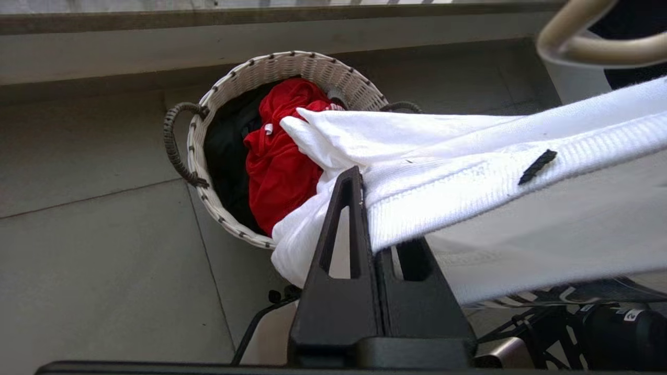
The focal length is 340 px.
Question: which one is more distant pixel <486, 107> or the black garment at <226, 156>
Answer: Pixel <486, 107>.

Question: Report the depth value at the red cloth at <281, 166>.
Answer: Roughly 24 in.

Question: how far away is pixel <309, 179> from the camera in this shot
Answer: Roughly 24 in.

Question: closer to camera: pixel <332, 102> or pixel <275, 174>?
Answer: Pixel <275, 174>.

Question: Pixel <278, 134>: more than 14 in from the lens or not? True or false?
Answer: True.

